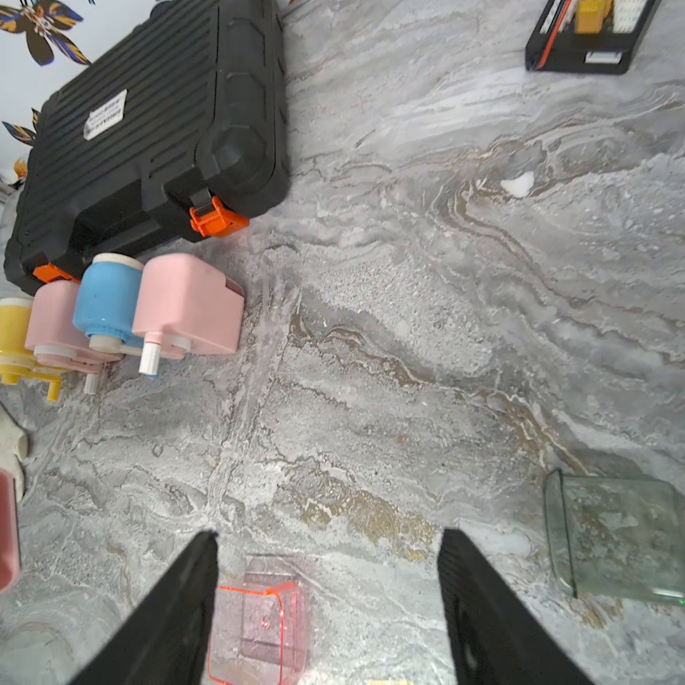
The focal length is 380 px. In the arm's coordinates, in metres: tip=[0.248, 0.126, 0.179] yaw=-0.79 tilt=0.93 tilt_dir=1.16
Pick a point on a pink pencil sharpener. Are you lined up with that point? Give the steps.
Pink pencil sharpener: pixel (190, 305)
Where the gripper would land if it went straight down: (455, 520)
Offset right in the picture ≈ -0.174 m
Offset up in the picture ≈ 0.141 m
Picture right, in the arm's axes = (cos(yaw), sin(yaw)) = (cos(-0.79), sin(-0.79)) = (0.704, -0.710)
Picture up, in the arm's axes = (-sin(yaw), cos(yaw)) = (0.710, 0.704)
Move = offset right * picture right + offset up * picture up = -0.174 * (0.704, -0.710) + 0.141 * (0.710, 0.704) = (-0.022, 0.223) m
New position = tip + move = (0.248, 0.126) + (-0.022, 0.223) = (0.226, 0.349) m
Length of the move = sqrt((-0.022)^2 + 0.223^2) = 0.224 m
Lined up (within 0.02 m)? 0.224 >= 0.02, so no
